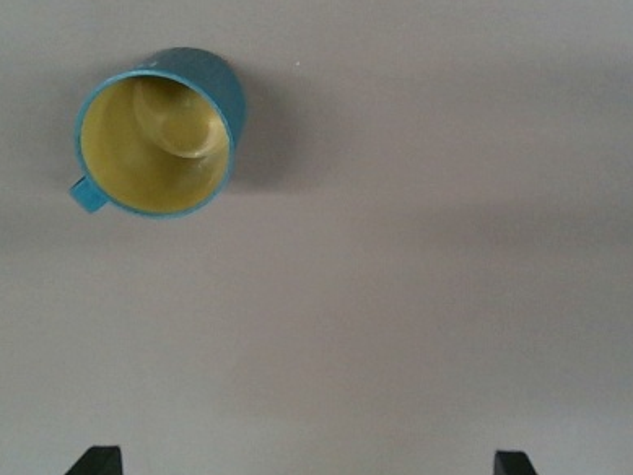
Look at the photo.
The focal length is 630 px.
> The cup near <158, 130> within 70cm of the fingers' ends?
Yep.
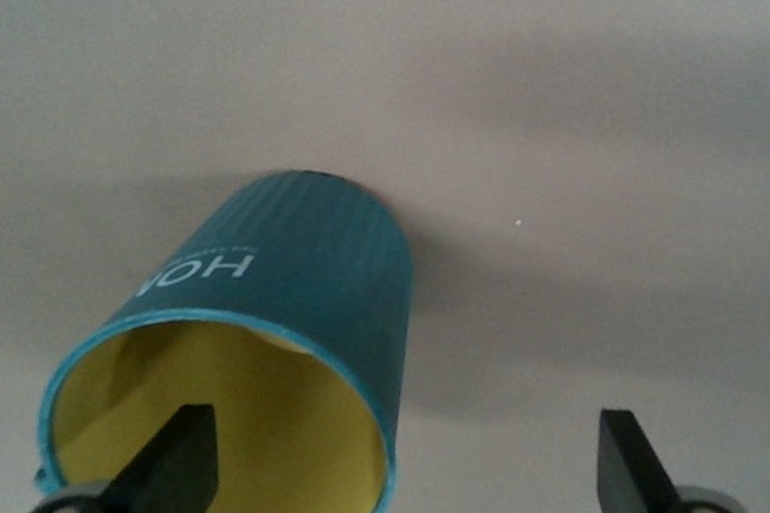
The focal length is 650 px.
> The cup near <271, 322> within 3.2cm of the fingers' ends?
Nope.
